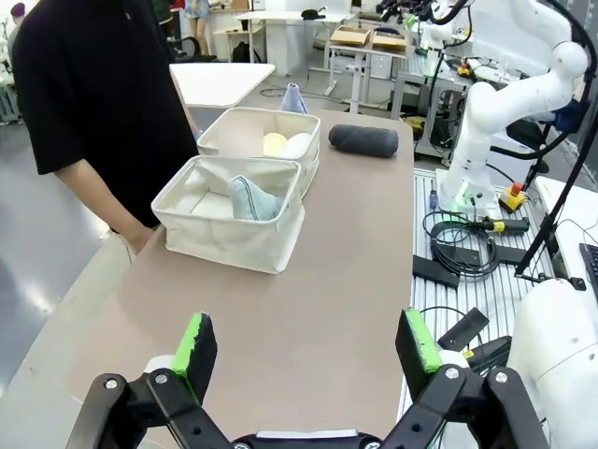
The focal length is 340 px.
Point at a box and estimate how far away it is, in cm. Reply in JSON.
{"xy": [193, 192], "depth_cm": 82.2}
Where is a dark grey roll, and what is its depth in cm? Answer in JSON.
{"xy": [377, 142], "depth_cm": 96.4}
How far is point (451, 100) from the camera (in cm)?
283.2
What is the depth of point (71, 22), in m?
0.480
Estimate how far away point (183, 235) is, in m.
0.677
